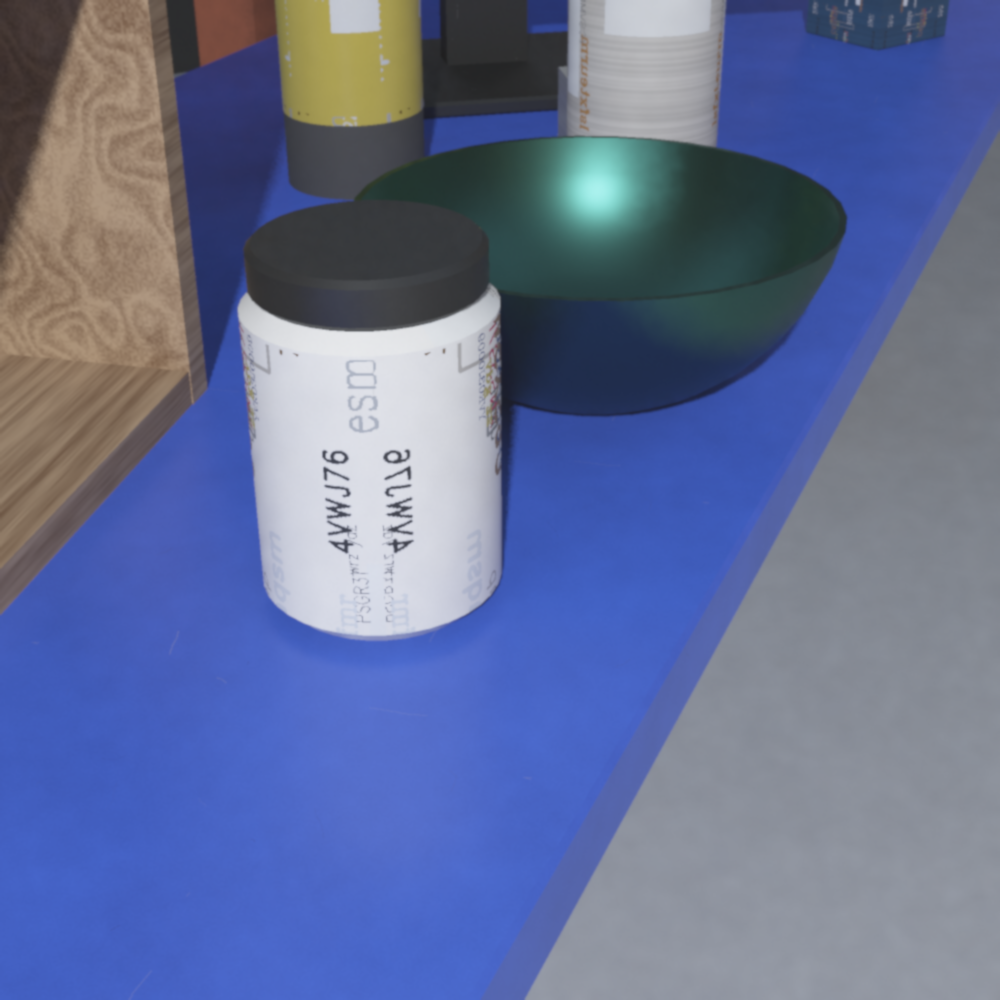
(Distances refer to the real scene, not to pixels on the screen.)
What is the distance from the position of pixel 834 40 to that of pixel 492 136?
1.127ft

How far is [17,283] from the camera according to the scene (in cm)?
61.5

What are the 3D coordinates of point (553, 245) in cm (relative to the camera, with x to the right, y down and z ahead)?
(2.4, -11.4, 70.1)

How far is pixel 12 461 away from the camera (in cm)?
55.2

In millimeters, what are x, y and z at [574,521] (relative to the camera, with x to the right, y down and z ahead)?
(26, 7, 541)

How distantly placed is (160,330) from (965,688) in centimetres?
135.8

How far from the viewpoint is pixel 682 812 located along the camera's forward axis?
62.43 inches

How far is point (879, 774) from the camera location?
163.6cm

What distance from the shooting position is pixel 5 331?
2.056ft

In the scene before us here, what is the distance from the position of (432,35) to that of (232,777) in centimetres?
85.4

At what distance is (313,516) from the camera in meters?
0.455

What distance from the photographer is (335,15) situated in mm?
792

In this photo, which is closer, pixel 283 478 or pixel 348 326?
pixel 348 326

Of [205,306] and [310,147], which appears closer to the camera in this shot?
[205,306]

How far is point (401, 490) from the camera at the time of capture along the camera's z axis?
1.469ft

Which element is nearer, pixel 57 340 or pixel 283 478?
pixel 283 478

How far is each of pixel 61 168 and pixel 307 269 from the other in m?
0.203
